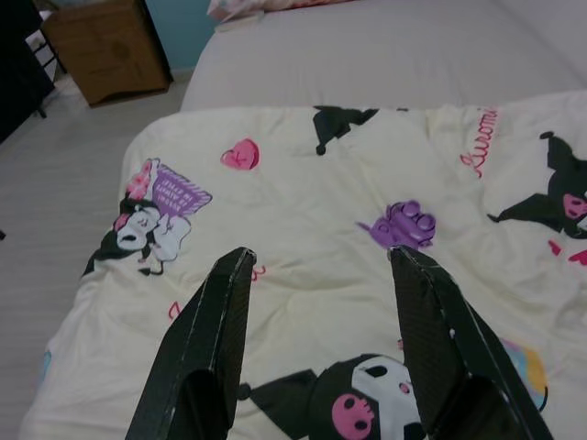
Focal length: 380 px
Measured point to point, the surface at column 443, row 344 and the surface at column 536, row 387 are 0.366 metres apart.
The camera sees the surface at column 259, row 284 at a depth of 0.479 metres.
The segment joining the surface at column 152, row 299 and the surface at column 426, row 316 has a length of 0.454 metres.
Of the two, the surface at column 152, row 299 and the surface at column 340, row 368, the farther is the surface at column 152, row 299.
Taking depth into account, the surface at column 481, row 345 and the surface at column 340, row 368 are 0.346 metres apart.
